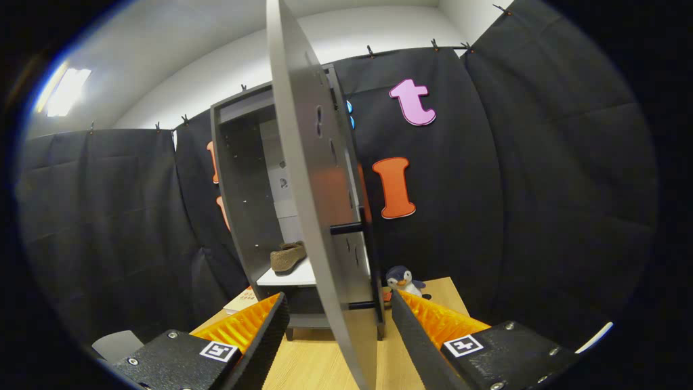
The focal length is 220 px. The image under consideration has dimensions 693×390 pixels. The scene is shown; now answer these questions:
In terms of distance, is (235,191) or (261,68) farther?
(261,68)

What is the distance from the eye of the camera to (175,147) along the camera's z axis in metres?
1.057

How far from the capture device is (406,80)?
910mm

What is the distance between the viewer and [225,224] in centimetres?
105.6

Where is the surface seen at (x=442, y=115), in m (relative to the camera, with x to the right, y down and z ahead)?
(0.443, -0.425, 0.902)

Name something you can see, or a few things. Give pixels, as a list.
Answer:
- small square white tag (219,350)

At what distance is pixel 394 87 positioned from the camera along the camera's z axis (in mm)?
927

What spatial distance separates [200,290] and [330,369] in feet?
3.101

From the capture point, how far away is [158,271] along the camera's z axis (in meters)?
0.798

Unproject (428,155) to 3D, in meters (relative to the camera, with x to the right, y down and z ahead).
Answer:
(0.371, -0.207, 0.944)

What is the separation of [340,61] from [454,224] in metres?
1.072

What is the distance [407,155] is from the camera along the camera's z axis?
961 millimetres

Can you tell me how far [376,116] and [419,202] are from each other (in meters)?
0.496

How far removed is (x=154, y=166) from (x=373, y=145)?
3.993ft

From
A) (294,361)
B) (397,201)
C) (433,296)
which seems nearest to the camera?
(294,361)

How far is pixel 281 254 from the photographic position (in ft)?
1.938

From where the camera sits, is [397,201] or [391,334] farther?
[397,201]

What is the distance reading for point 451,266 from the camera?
97.5 cm
